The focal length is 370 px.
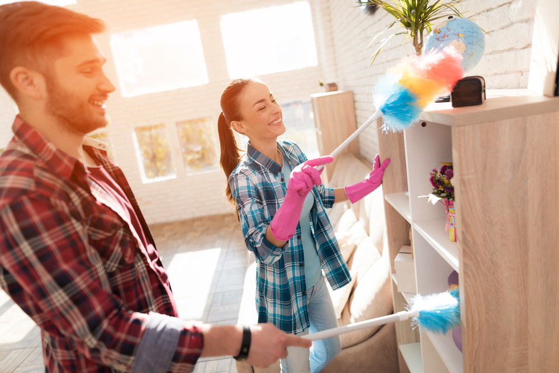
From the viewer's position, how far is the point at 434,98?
3.60 feet

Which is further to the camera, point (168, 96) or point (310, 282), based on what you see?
point (168, 96)

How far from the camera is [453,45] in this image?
3.75 feet

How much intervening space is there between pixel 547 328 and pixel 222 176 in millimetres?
4891

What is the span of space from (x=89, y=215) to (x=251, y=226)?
63 centimetres

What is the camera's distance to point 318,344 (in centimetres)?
181

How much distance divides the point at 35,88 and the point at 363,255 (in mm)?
2039

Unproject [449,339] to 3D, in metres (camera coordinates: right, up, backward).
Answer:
(0.60, -0.54, -1.31)

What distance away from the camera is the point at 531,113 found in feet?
2.95

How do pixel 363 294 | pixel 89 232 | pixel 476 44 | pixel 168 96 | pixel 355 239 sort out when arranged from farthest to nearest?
pixel 168 96
pixel 355 239
pixel 363 294
pixel 476 44
pixel 89 232

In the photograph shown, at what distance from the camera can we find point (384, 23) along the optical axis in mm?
2586

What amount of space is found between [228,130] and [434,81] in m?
1.03

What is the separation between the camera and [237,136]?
216 inches

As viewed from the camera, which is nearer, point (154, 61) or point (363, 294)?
point (363, 294)

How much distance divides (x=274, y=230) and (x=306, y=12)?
16.8 ft

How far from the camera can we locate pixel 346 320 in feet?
6.99

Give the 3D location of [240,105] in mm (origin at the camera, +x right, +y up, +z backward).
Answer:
(-175, 359, -1644)

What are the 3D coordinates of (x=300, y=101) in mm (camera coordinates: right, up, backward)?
(333, 1351, -5895)

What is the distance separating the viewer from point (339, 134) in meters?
4.39

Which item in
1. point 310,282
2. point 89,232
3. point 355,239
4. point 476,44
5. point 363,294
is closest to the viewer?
point 89,232

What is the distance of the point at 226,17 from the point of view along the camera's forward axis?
554 cm

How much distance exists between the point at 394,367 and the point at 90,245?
1768 mm

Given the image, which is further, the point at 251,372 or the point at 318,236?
the point at 251,372
